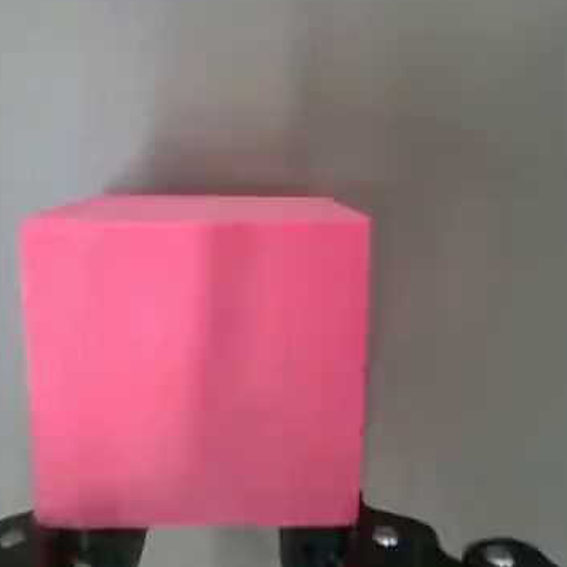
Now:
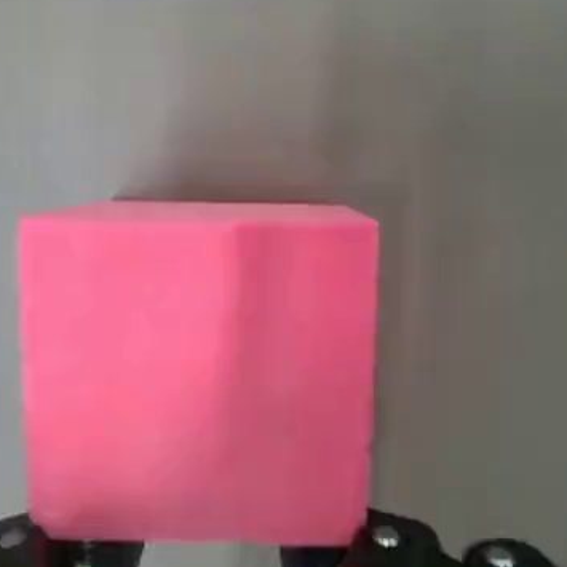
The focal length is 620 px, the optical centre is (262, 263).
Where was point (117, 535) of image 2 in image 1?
moved
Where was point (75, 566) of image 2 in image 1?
on the gripper
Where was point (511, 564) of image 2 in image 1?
on the gripper
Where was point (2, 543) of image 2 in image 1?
on the gripper
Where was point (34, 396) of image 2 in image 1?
moved
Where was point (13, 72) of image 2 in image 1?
out of view
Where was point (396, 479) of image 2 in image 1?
[437, 20]
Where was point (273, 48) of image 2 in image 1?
out of view
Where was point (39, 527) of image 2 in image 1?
on the gripper
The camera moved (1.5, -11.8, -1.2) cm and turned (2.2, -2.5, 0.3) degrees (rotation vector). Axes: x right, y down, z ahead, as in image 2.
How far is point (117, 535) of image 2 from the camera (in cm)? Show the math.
Match in image 1: it moved, so can't triangulate
Depth by eye ≈ 10.6 cm
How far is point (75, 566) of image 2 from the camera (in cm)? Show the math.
Match in image 1: it moves with the camera, so can't triangulate
Depth by eye ≈ 10.9 cm
